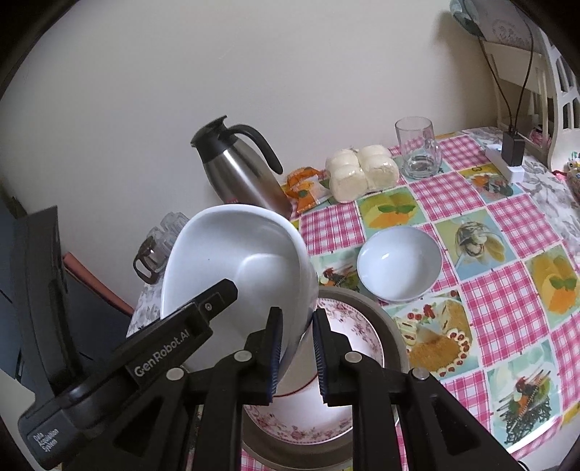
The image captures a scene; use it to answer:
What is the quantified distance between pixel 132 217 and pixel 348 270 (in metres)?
0.869

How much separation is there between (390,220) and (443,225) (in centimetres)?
9.7

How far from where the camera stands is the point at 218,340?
0.151 m

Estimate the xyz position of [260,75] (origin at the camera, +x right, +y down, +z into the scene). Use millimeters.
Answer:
(-82, -446, 414)

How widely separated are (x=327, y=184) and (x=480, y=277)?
0.368 m

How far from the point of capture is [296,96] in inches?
17.90

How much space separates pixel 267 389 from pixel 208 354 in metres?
0.088

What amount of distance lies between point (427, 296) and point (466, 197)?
21.9 cm

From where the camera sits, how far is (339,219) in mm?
428

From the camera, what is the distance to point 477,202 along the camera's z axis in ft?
0.967

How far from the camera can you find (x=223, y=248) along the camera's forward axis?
163 mm

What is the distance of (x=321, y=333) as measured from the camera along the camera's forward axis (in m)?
0.093

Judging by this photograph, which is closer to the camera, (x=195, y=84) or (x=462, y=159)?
(x=462, y=159)

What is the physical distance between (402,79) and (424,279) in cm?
51.3

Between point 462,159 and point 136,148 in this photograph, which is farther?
point 136,148

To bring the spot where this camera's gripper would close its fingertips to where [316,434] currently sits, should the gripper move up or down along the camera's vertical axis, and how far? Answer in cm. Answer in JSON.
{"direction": "down", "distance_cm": 15.2}

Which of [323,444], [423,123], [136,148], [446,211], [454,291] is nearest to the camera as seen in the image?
[323,444]

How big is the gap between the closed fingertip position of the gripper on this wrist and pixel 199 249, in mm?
85

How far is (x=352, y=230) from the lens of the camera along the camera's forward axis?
399 millimetres

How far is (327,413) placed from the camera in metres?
0.200

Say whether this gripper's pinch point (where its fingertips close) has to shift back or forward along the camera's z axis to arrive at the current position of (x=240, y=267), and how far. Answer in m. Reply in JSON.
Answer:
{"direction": "forward", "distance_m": 0.047}

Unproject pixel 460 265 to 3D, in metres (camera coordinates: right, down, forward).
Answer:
(0.243, 0.015, 0.261)

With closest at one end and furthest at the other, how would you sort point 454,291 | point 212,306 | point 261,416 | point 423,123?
point 212,306
point 261,416
point 454,291
point 423,123

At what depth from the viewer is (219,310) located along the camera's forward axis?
0.141 meters

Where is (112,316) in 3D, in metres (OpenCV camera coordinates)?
(-1.206, 0.405, 1.079)

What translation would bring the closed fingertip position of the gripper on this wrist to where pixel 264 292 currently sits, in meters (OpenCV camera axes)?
(-0.024, -0.008, 0.042)

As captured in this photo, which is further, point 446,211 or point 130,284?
point 130,284
